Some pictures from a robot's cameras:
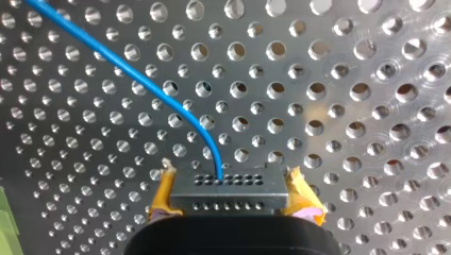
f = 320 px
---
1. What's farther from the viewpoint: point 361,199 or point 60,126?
point 60,126
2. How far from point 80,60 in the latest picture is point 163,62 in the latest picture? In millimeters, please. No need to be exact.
54 mm
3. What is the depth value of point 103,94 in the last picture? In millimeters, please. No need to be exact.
197 mm
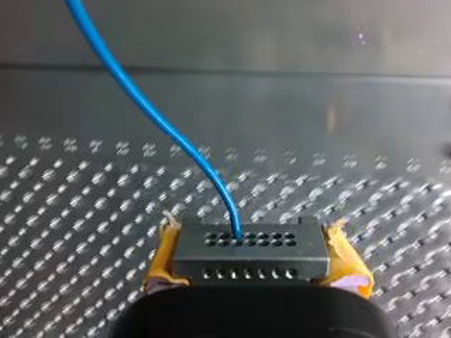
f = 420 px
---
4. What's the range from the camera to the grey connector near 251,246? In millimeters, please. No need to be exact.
123 mm
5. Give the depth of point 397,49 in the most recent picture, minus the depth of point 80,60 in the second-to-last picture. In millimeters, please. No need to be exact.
61 mm
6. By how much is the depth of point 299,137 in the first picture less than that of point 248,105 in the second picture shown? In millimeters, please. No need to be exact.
107 mm
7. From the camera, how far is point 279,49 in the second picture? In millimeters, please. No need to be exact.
266 mm
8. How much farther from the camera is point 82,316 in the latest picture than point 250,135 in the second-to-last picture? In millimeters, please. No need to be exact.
181 mm
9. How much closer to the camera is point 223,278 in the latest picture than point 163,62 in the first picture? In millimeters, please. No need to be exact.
55 mm
